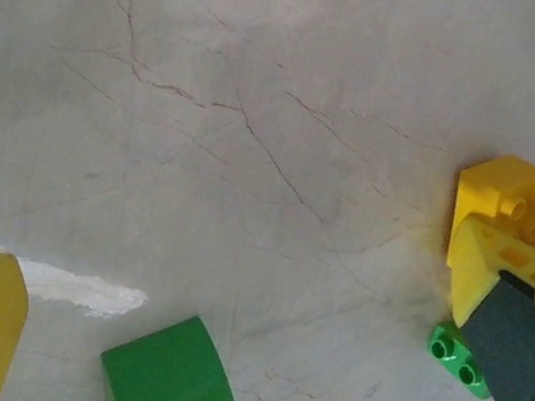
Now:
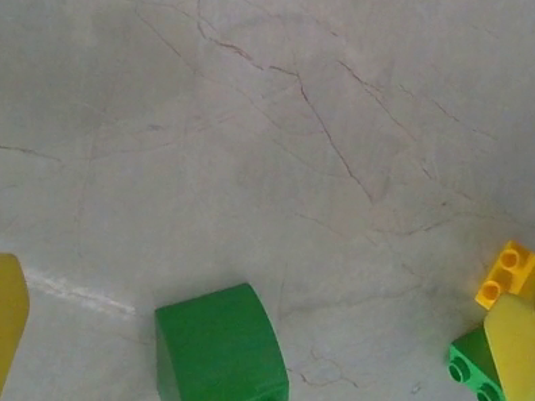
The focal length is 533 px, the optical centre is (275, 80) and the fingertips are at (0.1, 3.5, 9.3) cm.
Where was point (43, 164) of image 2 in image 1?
out of view
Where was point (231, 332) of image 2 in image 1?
[180, 367]
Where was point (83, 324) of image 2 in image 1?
[24, 377]
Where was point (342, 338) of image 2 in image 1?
[296, 355]
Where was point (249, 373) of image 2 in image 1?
[198, 400]
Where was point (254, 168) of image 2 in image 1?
[200, 205]
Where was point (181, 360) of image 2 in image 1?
[128, 397]
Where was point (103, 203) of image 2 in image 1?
[38, 256]
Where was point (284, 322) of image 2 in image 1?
[236, 348]
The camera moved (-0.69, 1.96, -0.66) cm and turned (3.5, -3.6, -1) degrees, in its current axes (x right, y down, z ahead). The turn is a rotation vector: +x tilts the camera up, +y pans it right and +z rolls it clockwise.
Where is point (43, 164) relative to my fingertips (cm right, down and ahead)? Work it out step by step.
Match in image 1: out of view, so can't triangulate
Depth by eye: about 13.3 cm
Right of the camera = (x - centre x) * depth / focal length = (43 - 275) * 13.3 / 533 = -5.8 cm
Down from the camera = (y - centre y) * depth / focal length = (164 - 80) * 13.3 / 533 = 2.1 cm
From the fingertips = (right, down, depth) - fingertips = (-5.8, 2.1, 13.3) - (0.1, 3.5, 9.3) = (-5.9, -1.4, 4.0) cm
Would closing now pinch that exact spot? no
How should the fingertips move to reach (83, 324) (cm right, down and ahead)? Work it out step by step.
Match in image 1: (24, 377)
Lens distortion: small
Without the rotation = (24, 377) rotated by (-3.5, 3.6, 1) degrees = (50, 408)
Disparity in y = 408 - 324 = 84 px
Pixels from centre = 408 - 80 = 328 px
Depth = (focal length * move down - pixels from centre * move ahead) / disparity = (533 * 1.96 - 328 * (-0.66)) / 84 = (1044.68 - (-216.48)) / 84 = 1261.16 / 84 = 15.0 cm
Right of the camera: about -5.5 cm
Down from the camera: about 7.0 cm
From the fingertips = (right, down, depth) - fingertips = (-5.5, 7.0, 15.0) - (0.1, 3.5, 9.3) = (-5.6, 3.5, 5.7) cm
Would closing now pinch that exact spot? no
